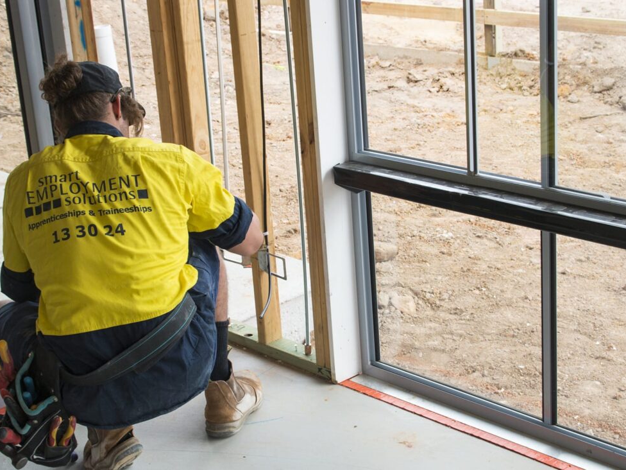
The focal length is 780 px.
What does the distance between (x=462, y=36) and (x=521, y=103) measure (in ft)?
0.92

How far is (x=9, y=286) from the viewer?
2345mm

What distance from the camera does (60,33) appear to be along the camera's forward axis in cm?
324

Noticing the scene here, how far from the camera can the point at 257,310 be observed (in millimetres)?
3138

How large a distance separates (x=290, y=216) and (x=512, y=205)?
1999mm

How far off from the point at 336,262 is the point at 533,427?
0.86 meters

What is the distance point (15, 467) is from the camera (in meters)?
2.41

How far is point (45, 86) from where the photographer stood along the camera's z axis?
2.20 meters

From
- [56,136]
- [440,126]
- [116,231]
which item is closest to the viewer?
[116,231]

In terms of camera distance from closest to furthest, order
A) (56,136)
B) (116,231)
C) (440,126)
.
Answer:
(116,231), (440,126), (56,136)

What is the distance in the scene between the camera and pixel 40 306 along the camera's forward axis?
2191 millimetres

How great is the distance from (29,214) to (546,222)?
55.9 inches

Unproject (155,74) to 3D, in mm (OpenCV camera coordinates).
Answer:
(-605, -615, 3014)

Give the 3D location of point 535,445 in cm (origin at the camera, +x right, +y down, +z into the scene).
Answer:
(70, 66, 249)

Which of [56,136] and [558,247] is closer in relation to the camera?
[558,247]

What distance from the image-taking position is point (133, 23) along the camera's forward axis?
504 cm

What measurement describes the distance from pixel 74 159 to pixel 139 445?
993mm

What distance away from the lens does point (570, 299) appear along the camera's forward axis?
2.32 m

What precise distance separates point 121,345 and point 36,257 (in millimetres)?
329

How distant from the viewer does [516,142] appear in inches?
90.4

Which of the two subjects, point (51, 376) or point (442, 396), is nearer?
point (51, 376)

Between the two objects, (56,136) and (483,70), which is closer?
(483,70)

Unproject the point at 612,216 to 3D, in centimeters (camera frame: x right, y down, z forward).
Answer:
(80, -5, 209)
